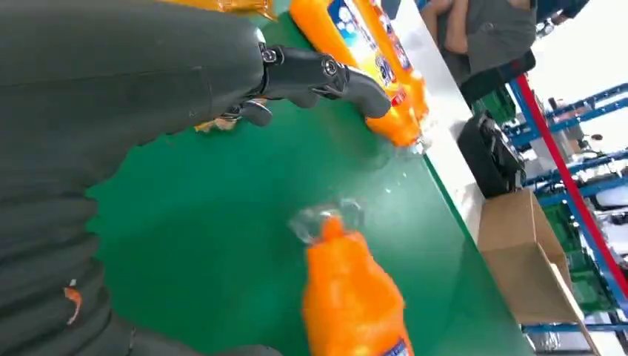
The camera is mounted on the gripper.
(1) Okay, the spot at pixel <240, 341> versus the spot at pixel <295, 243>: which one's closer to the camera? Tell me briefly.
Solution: The spot at pixel <240, 341> is closer to the camera.
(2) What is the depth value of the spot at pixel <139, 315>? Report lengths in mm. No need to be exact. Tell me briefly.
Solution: About 205 millimetres.
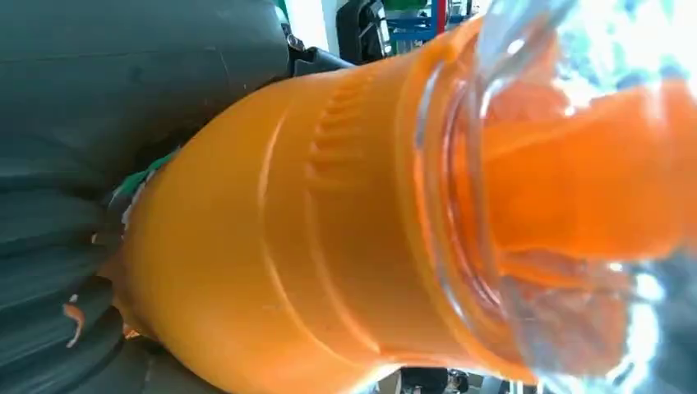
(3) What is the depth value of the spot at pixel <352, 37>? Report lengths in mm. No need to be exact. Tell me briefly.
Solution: About 892 millimetres.
